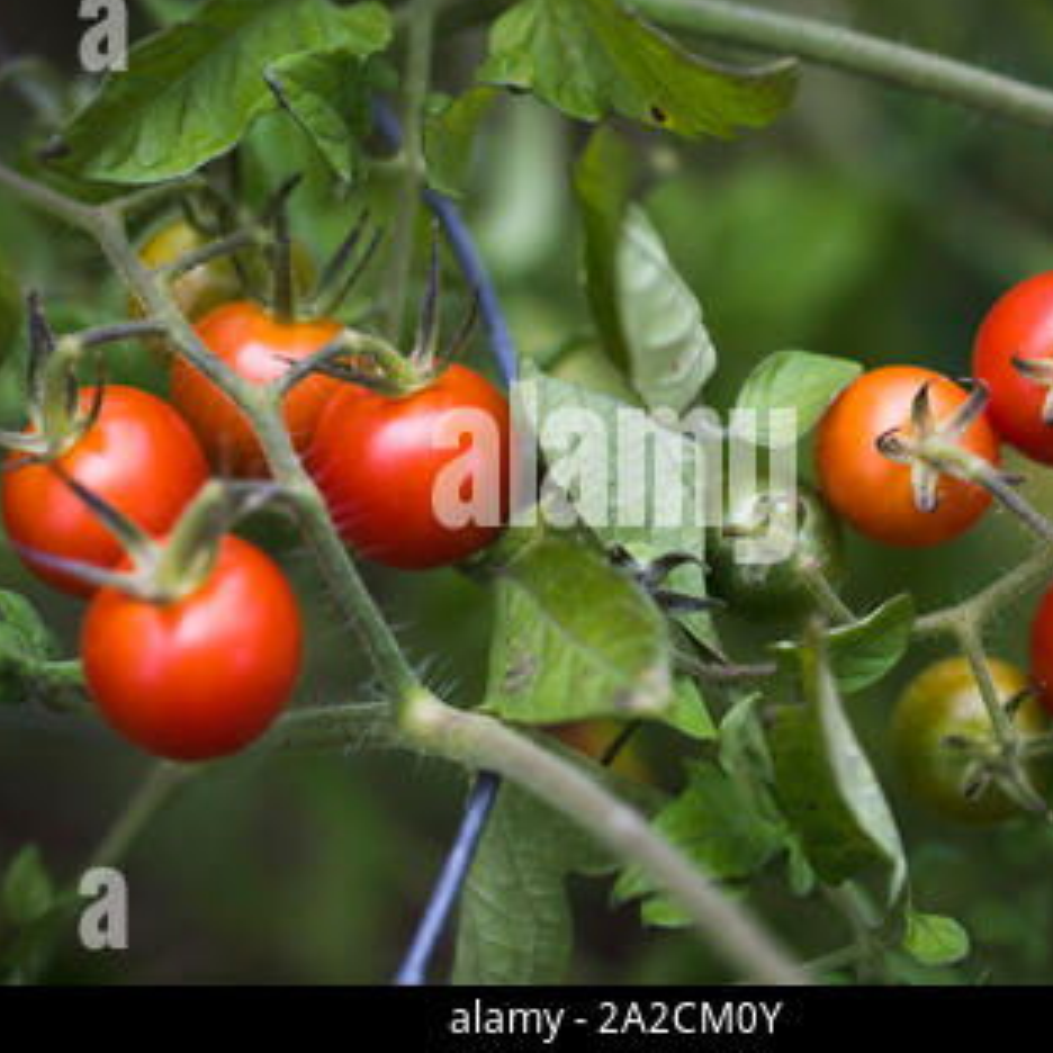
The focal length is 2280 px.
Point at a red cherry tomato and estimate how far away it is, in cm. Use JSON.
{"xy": [197, 659], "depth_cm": 26.9}
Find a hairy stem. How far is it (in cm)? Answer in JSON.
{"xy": [599, 821], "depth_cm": 26.7}
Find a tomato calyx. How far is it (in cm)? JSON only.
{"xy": [173, 548], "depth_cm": 26.7}
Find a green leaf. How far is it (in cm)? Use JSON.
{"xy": [636, 285], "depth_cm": 28.1}
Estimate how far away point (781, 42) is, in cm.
37.5
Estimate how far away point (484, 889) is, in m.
0.319
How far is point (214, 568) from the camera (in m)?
0.273
